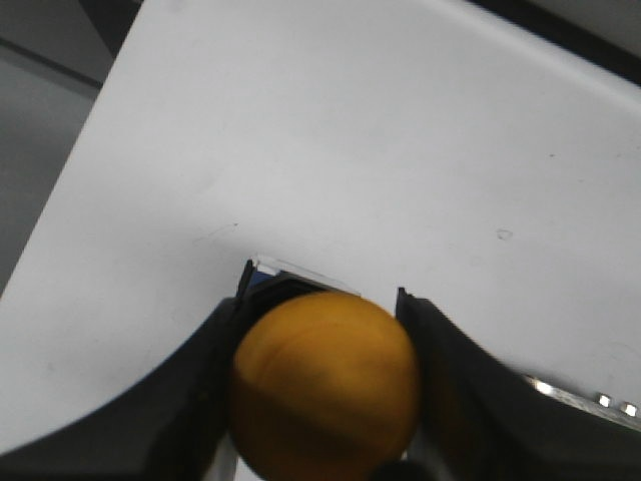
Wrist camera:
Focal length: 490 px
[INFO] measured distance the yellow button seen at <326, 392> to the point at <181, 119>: 20 cm
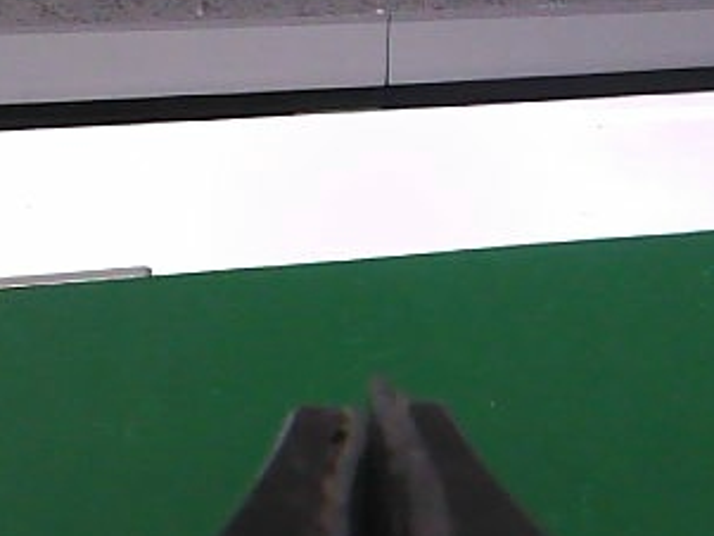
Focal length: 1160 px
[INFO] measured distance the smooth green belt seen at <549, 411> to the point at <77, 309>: 15 cm
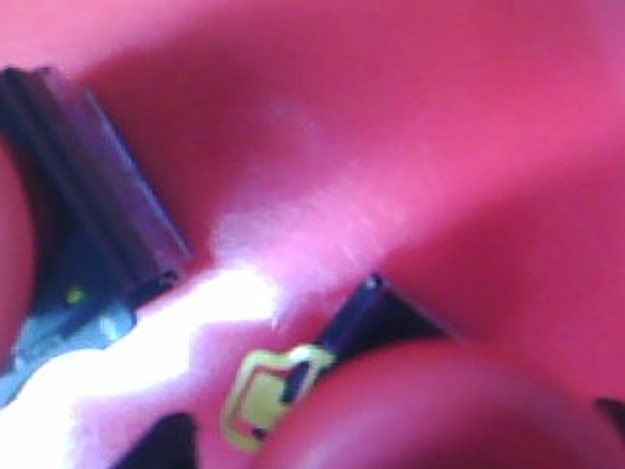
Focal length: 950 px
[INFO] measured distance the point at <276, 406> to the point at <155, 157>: 4 cm
